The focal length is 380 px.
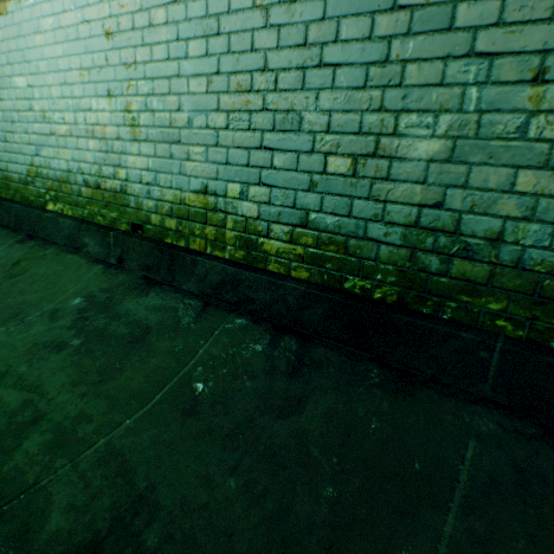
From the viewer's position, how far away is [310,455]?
4.73 ft

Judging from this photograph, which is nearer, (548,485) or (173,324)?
(548,485)

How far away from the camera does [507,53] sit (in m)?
1.30

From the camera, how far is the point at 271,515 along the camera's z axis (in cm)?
128

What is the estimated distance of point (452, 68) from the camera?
1401 millimetres

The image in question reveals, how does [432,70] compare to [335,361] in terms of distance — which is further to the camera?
[335,361]

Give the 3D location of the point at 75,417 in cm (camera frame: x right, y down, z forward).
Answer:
(-89, 62, 170)

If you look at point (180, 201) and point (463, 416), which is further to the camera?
point (180, 201)

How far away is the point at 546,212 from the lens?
1341 millimetres

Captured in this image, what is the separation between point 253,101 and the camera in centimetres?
194

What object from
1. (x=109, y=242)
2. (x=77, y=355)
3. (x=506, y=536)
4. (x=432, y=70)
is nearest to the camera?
(x=506, y=536)

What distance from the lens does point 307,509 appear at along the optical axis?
129 cm

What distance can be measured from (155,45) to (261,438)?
224 centimetres

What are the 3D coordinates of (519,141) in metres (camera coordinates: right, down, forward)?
(0.87, -0.49, 1.34)

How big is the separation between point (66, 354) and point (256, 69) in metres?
1.83

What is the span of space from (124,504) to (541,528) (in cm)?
133

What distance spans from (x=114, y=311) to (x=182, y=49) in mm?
1591

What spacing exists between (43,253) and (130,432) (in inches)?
83.5

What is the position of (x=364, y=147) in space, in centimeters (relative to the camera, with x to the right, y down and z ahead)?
(39, -58, 166)

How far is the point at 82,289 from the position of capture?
260 cm

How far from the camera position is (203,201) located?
2308 millimetres

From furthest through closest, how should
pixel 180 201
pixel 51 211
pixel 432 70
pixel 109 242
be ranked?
pixel 51 211 → pixel 109 242 → pixel 180 201 → pixel 432 70

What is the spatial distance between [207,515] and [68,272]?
7.06ft
